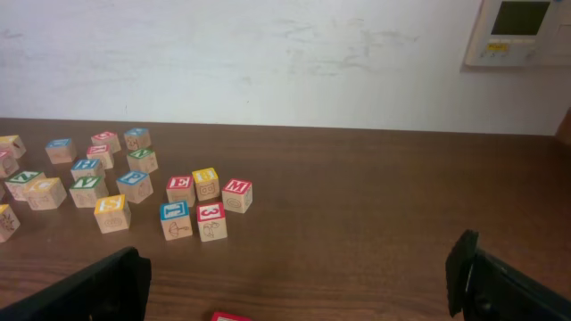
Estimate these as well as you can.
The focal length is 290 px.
The point at column 260, row 56 sits deeper in the scene than the point at column 31, row 242, by 237 millimetres.
The point at column 503, row 164 sits 512 millimetres from the camera.
A string stretched from the point at column 188, row 261 to the point at column 503, row 164 would measure 545 millimetres.
Depth-wise, the point at column 161, row 152 exceeds the point at column 426, row 192 by 89 millimetres.
For the point at column 349, row 36 versus the point at column 188, row 261, closer to the camera is the point at column 188, row 261.
The segment joining the point at column 31, row 242 and the point at column 426, row 192 has a length of 511 millimetres.
Straight-line distance, the point at column 260, row 56 to the point at column 161, row 152: 260 millimetres.
